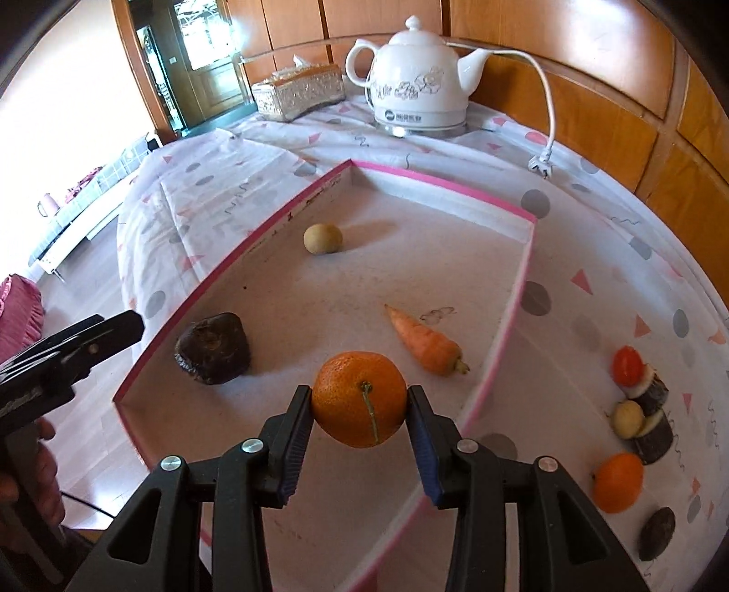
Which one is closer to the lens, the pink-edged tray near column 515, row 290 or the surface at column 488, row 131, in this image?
The pink-edged tray near column 515, row 290.
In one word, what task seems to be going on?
Sorting
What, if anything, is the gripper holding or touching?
It is holding a round orange fruit.
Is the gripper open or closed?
It is partly open, with its fingers closed around an object.
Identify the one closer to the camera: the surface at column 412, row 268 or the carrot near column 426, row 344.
The carrot near column 426, row 344.
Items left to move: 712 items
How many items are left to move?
712 items
